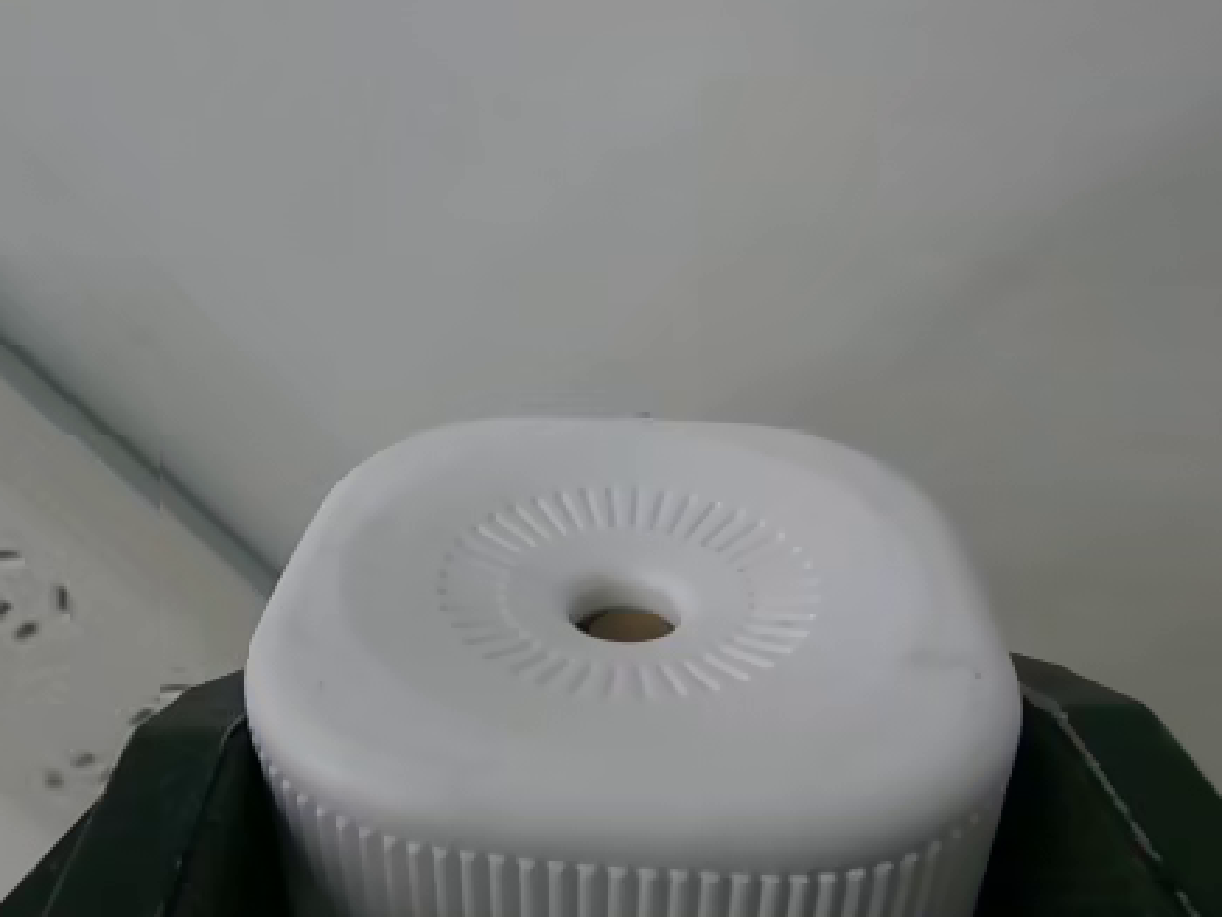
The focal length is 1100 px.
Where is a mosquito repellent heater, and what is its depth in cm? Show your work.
Pixel: (634, 708)
Endpoints: (281, 809), (999, 809)
Span in the image = 999 - 281 = 718 px
Physical span ≈ 4.7 cm
Distance from the camera = focal length × physical span / span in the image = 1100 × 4.7 / 718 = 7.2 cm
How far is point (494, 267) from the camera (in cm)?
19.0
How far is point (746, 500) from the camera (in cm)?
9.8
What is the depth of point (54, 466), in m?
0.22
